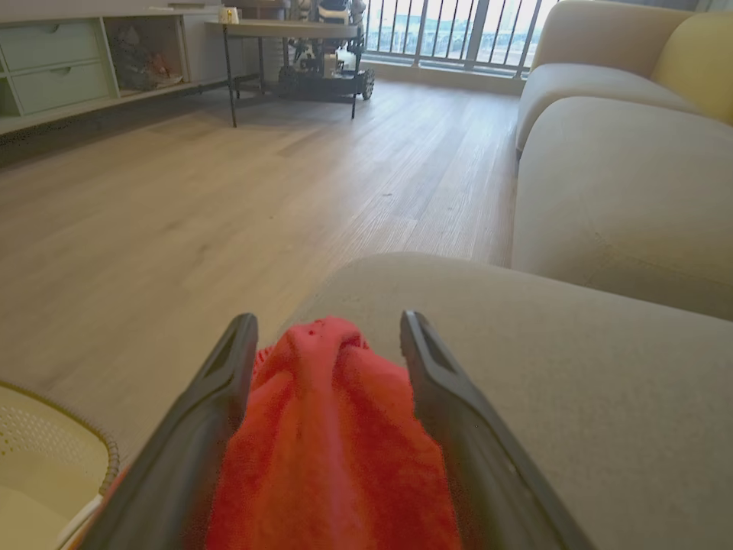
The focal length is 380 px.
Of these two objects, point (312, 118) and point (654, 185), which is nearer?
point (654, 185)

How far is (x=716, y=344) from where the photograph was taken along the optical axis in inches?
11.68

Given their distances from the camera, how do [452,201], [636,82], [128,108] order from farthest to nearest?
[128,108]
[636,82]
[452,201]

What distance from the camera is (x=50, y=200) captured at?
1123mm

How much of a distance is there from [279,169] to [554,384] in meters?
1.377

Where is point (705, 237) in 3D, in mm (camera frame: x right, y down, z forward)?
(430, -47, 508)

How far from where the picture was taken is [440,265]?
364mm

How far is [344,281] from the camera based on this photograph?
0.342 meters

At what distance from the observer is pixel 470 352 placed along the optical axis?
272mm

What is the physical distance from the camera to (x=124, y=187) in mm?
1239

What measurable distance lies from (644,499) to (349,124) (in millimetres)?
2074

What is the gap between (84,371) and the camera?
644 millimetres

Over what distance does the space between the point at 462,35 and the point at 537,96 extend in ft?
6.520

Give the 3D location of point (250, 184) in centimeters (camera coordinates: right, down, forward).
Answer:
(-42.5, -33.3, 132.8)

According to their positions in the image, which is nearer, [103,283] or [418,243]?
[103,283]

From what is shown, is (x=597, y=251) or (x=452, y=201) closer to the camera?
(x=597, y=251)

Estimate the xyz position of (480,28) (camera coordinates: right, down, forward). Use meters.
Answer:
(0.890, -1.929, 2.938)

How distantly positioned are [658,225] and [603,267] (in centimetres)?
9.9

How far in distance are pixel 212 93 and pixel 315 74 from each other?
72.8cm

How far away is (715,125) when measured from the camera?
1.062m

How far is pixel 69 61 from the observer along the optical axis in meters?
1.370

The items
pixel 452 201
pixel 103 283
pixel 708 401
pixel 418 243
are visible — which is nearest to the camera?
pixel 708 401

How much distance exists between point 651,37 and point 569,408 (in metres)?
2.423
